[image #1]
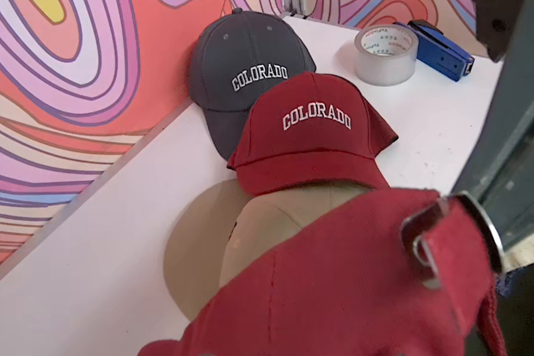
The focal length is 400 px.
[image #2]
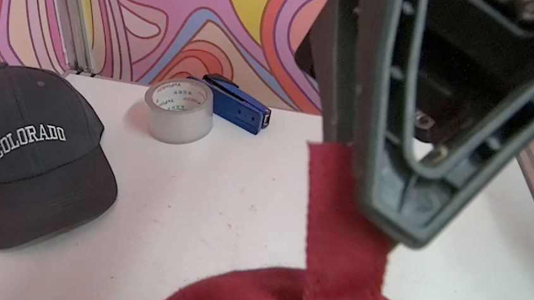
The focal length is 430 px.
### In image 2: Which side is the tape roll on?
Left

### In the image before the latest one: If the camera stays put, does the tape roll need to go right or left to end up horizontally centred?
Left

